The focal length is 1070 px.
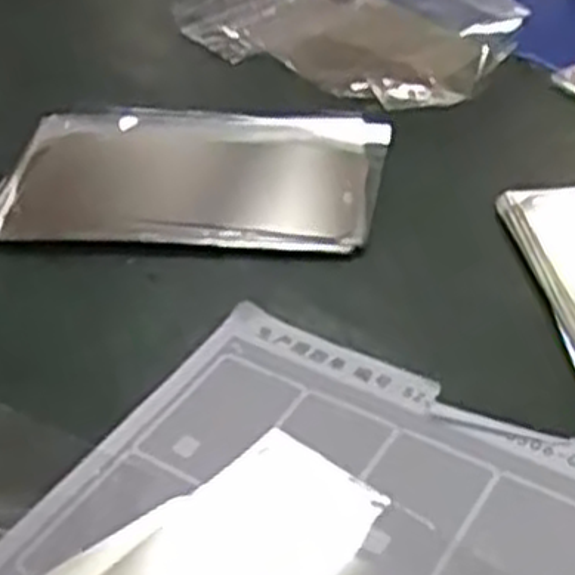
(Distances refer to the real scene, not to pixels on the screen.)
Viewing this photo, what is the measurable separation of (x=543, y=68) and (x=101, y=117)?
242mm

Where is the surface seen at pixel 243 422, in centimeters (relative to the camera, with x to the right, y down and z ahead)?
(-1.6, 4.7, 38.1)

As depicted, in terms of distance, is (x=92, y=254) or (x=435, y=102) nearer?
(x=92, y=254)

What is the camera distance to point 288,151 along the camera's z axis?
1.780 ft

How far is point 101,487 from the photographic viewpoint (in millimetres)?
363

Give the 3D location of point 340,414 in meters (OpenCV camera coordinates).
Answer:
(0.019, 0.046, 0.389)

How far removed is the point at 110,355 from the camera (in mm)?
431

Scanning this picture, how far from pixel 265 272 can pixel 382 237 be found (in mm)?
57

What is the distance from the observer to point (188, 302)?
44.4 centimetres

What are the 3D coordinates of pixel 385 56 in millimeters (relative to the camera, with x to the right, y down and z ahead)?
(58, -137, 631)

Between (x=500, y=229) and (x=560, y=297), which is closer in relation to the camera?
(x=560, y=297)

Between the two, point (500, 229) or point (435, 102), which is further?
point (435, 102)

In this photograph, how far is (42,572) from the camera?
0.34 m

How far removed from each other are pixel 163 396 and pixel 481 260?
0.505 ft

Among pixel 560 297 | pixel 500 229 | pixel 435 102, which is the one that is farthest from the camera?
pixel 435 102

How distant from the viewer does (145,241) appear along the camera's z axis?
1.549ft

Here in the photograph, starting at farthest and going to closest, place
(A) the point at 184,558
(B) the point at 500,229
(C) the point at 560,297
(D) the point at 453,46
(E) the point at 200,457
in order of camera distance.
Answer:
(D) the point at 453,46
(B) the point at 500,229
(C) the point at 560,297
(E) the point at 200,457
(A) the point at 184,558

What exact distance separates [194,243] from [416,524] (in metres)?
0.18

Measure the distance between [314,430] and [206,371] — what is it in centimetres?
5.1

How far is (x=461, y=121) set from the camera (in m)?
0.54

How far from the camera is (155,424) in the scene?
384 millimetres

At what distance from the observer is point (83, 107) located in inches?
22.54

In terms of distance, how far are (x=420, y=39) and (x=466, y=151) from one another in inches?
5.99
